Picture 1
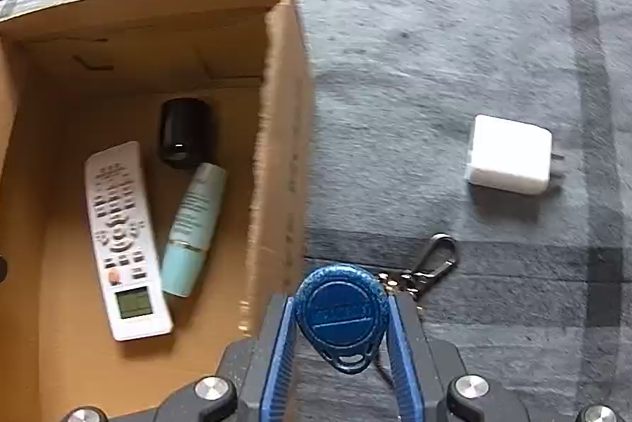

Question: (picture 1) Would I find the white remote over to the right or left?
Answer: Left.

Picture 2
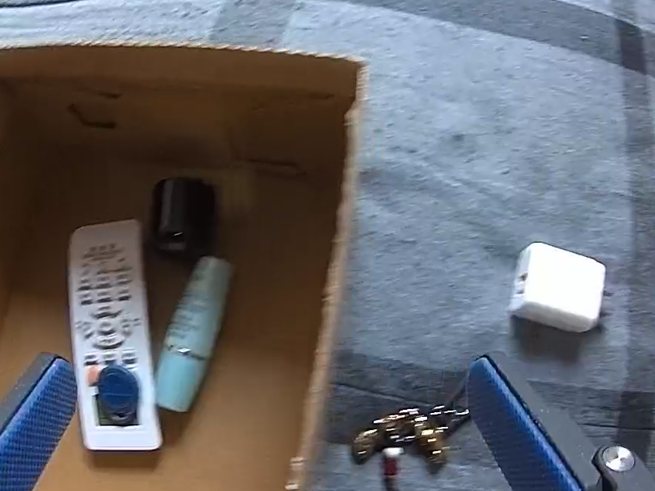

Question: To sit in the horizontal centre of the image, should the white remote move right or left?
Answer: Right.

